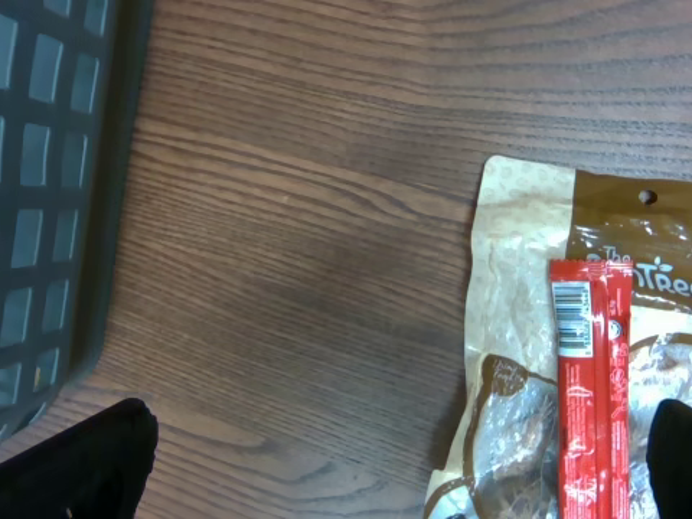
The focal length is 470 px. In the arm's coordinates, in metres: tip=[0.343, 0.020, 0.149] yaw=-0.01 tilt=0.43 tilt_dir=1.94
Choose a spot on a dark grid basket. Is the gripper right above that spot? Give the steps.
Dark grid basket: at (32, 56)
Going straight down, the gripper lands at: (440, 307)
Offset right in the image ~ -0.159 m
Offset up in the image ~ 0.107 m
Image right, in the arm's axes = (cos(yaw), sin(yaw)) = (cos(-0.01), sin(-0.01)) = (1.000, -0.010)
Image up, in the arm's axes = (-sin(yaw), cos(yaw)) = (0.010, 1.000)
Move = offset right * image right + offset up * image up = -0.159 * (1.000, -0.010) + 0.107 * (0.010, 1.000) = (-0.158, 0.109) m
New position = tip + move = (0.343, 0.020) + (-0.158, 0.109) = (0.185, 0.129) m
Length of the move = sqrt((-0.158)**2 + 0.109**2) = 0.192 m
Lined up (within 0.02 m)? 0.192 >= 0.02, so no
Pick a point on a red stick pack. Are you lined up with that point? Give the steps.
Red stick pack: at (591, 283)
Going straight down, the gripper lands at: (440, 307)
Offset right in the image ~ 0.067 m
Offset up in the image ~ 0.019 m
Image right, in the arm's axes = (cos(yaw), sin(yaw)) = (cos(-0.01), sin(-0.01)) = (1.000, -0.010)
Image up, in the arm's axes = (-sin(yaw), cos(yaw)) = (0.010, 1.000)
Move = offset right * image right + offset up * image up = 0.067 * (1.000, -0.010) + 0.019 * (0.010, 1.000) = (0.067, 0.018) m
New position = tip + move = (0.343, 0.020) + (0.067, 0.018) = (0.410, 0.038) m
Length of the move = sqrt(0.067**2 + 0.018**2) = 0.069 m
Lined up (within 0.02 m)? 0.069 >= 0.02, so no
